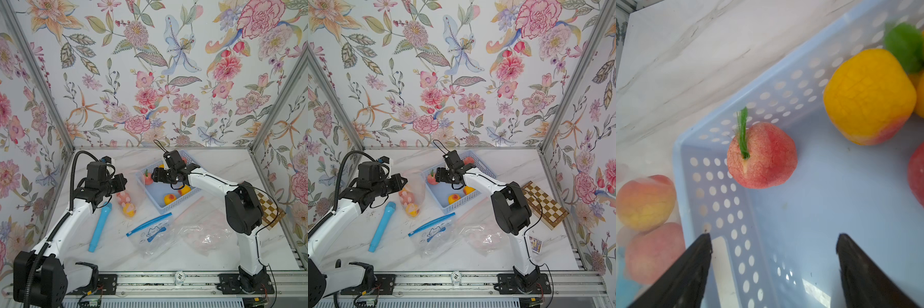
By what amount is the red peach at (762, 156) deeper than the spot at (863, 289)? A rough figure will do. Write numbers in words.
Eight centimetres.

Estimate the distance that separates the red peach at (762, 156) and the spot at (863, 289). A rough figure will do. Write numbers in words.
Ten centimetres.

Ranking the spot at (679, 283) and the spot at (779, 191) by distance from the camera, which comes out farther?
The spot at (779, 191).

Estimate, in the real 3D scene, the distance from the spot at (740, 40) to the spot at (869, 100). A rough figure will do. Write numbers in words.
Twenty-one centimetres.

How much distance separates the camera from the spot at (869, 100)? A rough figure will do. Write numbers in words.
Ten centimetres.

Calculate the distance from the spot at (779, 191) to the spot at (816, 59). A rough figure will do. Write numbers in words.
Thirteen centimetres.

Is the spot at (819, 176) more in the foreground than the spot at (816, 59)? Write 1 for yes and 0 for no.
0

